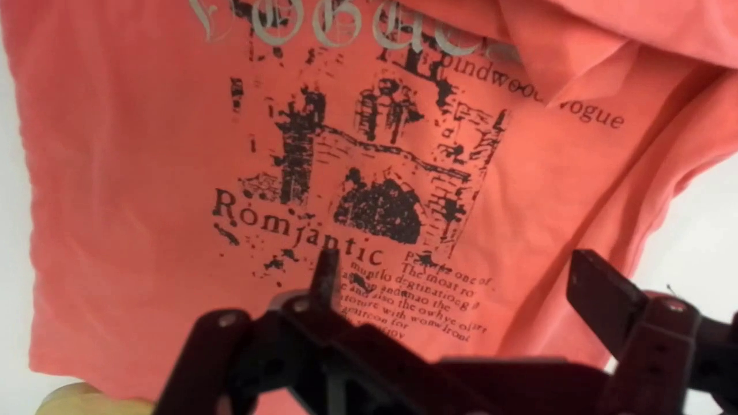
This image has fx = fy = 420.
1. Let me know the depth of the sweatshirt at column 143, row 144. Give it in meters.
0.226m
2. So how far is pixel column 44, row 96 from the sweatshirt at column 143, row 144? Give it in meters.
0.056m
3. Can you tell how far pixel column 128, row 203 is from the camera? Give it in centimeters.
24.9cm
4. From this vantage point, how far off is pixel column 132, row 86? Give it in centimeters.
21.0cm
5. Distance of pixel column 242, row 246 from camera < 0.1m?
no
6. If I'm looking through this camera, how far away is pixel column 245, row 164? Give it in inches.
9.0in
